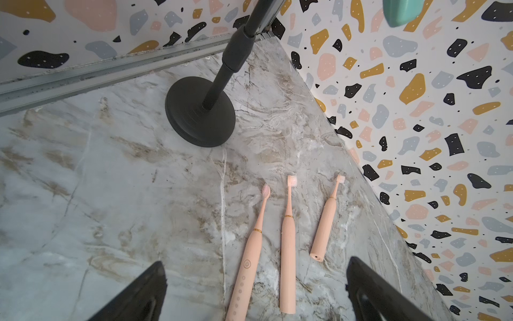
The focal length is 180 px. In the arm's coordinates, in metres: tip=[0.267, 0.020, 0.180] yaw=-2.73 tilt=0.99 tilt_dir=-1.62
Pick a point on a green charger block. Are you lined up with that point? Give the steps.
Green charger block: pixel (401, 11)
Where the gripper would land if lowered straight down: (178, 253)
Offset right in the picture ~ 0.060 m
Offset up in the picture ~ 0.141 m
Picture right, in the arm's axes = (cos(yaw), sin(yaw)) = (cos(-2.73), sin(-2.73)) = (-0.916, -0.400)
Picture up, in the arm's axes = (-sin(yaw), cos(yaw)) = (0.400, -0.916)
Move = offset right * picture right + offset up * picture up = 0.060 * (-0.916, -0.400) + 0.141 * (0.400, -0.916) = (0.001, -0.153) m
Target = tip + move = (0.267, 0.020) + (0.001, -0.153) = (0.268, -0.133) m
Distance to move = sqrt(0.001**2 + (-0.153)**2) = 0.153 m
Lined up (within 0.02 m)? 0.153 >= 0.02, so no
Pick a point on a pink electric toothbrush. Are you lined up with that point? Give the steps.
Pink electric toothbrush: pixel (239, 302)
Where the gripper would land if lowered straight down: (178, 253)
Offset right in the picture ~ 0.079 m
Offset up in the picture ~ -0.055 m
Picture right, in the arm's axes = (cos(yaw), sin(yaw)) = (cos(-2.73), sin(-2.73)) = (-0.916, -0.400)
Picture up, in the arm's axes = (-sin(yaw), cos(yaw)) = (0.400, -0.916)
Move = offset right * picture right + offset up * picture up = 0.079 * (-0.916, -0.400) + (-0.055) * (0.400, -0.916) = (-0.094, 0.019) m
Target = tip + move = (0.267, 0.020) + (-0.094, 0.019) = (0.173, 0.039) m
Distance to move = sqrt((-0.094)**2 + 0.019**2) = 0.096 m
Lined up (within 0.02 m)? 0.096 >= 0.02, so no
